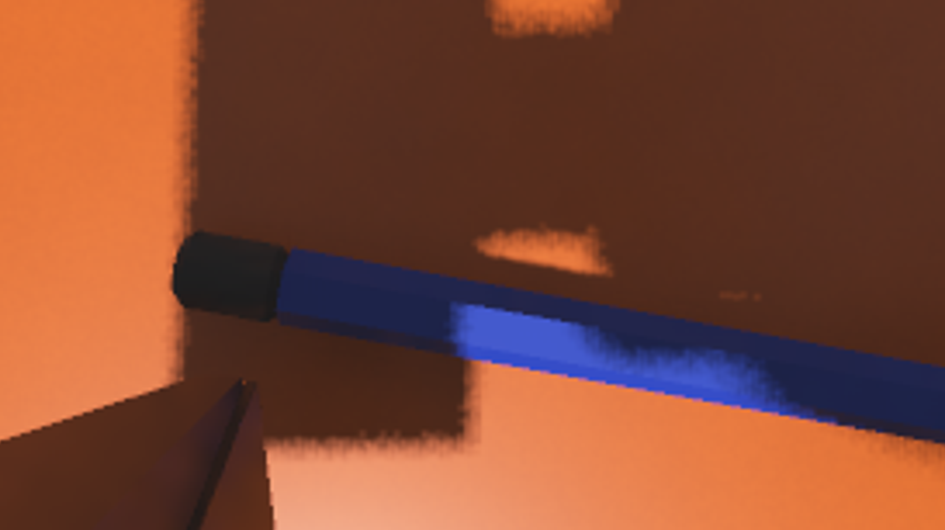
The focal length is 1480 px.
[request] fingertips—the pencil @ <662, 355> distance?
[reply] 2.2 centimeters
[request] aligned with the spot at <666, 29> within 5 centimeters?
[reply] yes
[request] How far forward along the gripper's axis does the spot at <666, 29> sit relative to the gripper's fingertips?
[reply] 3.9 centimeters
